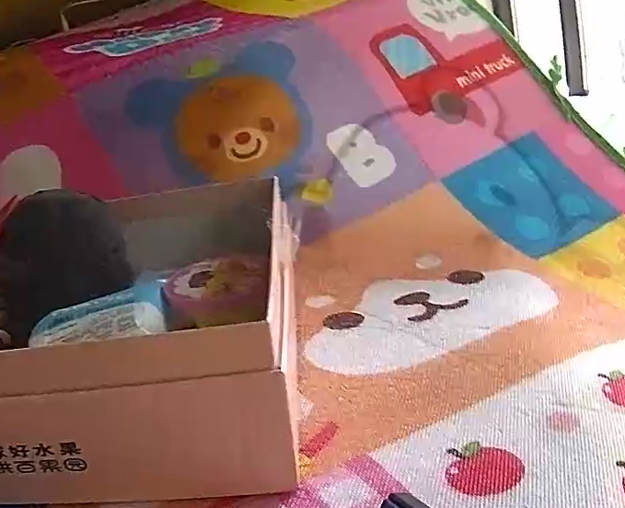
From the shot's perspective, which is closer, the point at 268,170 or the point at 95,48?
the point at 268,170

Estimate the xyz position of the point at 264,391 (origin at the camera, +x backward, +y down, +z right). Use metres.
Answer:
(-0.224, 0.045, -0.015)

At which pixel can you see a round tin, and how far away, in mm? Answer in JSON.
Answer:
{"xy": [222, 288], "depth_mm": 311}

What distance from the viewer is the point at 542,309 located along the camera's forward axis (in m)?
0.36

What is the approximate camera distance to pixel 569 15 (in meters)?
2.96

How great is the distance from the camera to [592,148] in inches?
19.87

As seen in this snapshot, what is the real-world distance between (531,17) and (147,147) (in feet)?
10.69

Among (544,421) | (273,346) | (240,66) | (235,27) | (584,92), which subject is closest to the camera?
(273,346)

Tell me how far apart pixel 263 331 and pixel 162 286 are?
0.388 feet

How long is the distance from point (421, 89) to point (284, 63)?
10.4 centimetres

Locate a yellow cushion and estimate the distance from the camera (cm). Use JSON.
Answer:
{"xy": [3, 3], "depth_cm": 96.1}

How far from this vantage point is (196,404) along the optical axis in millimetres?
224

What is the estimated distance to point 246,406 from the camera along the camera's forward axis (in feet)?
0.74

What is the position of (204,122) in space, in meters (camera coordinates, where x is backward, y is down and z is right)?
(-0.476, -0.093, -0.074)

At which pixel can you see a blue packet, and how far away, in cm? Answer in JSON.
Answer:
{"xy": [99, 320], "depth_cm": 28.3}

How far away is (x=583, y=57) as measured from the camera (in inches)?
116.96

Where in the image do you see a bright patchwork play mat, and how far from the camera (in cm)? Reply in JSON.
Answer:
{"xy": [581, 417], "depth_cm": 26.3}

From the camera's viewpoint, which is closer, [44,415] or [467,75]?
[44,415]

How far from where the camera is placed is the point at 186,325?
0.30 meters

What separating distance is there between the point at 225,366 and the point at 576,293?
0.24 metres

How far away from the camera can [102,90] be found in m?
0.48
